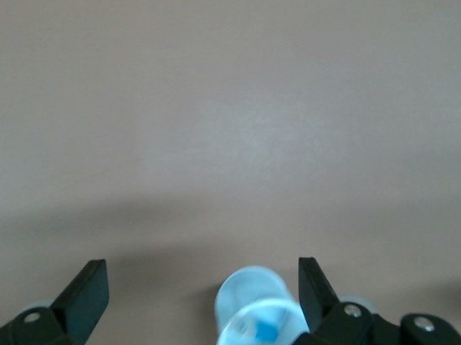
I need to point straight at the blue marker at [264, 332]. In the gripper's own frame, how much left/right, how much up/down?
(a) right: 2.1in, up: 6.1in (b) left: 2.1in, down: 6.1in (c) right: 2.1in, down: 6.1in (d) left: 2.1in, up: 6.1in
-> c
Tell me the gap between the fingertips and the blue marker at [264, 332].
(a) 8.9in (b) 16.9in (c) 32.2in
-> a
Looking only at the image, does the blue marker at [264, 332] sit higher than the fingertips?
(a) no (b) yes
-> a
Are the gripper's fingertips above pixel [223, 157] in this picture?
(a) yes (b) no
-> b
